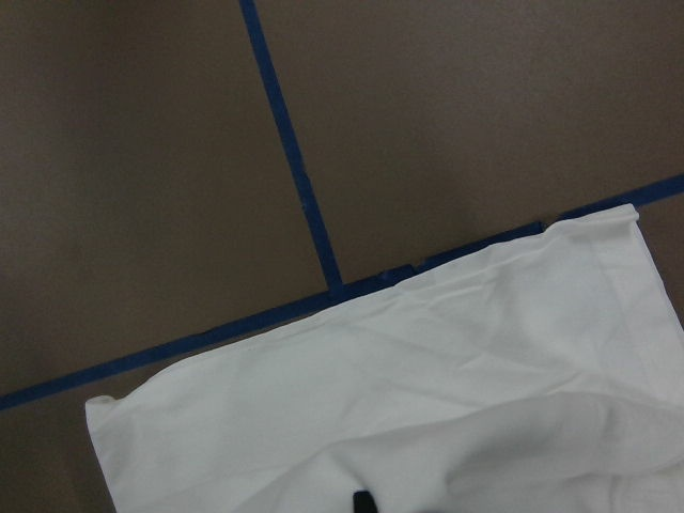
[request] what is distance of point x=644, y=424 to the camera
(Unit: centimeters)
[reply] It's about 25.1 cm away.
[request] quick q: point x=140, y=311 under 53 cm from the cam? True or false?
[reply] True.
[request] Point x=384, y=265 or point x=126, y=111: which one is farther away from the camera?
[reply] Point x=126, y=111, I'd say.
[request] what is distance of point x=265, y=107 to the camera
(Unit: centimeters)
[reply] Roughly 32.7 cm from the viewpoint.
[request] What is the distance between the camera and point x=73, y=95 in centimeters?
[reply] It's 36.3 cm away.
[request] What's the range from the camera to point x=174, y=224 in centimeters?
[reply] Roughly 33.3 cm from the viewpoint.
[request] how far between point x=174, y=224 and point x=140, y=311
(Unit: centimeters)
[reply] I'd say 6.3 cm.
